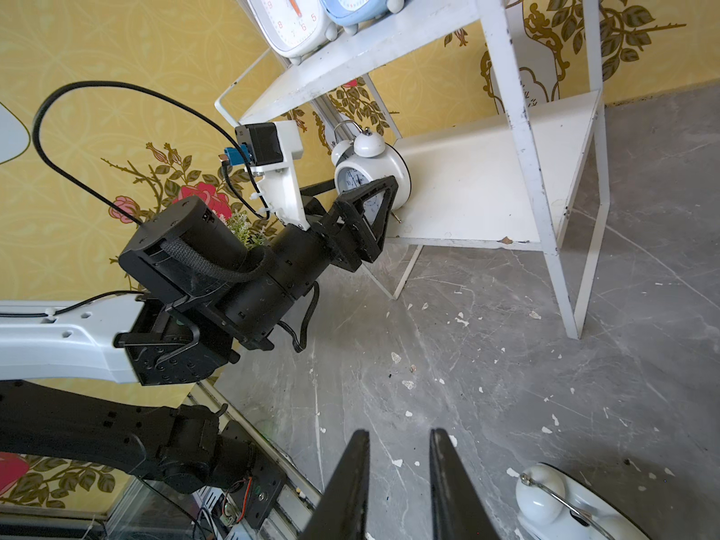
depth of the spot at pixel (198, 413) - 17.5 in.
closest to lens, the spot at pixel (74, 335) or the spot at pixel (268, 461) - The spot at pixel (74, 335).
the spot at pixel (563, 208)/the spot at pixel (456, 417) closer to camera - The spot at pixel (563, 208).
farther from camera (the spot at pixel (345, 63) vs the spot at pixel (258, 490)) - The spot at pixel (258, 490).
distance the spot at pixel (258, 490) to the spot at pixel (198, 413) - 5.3 in.
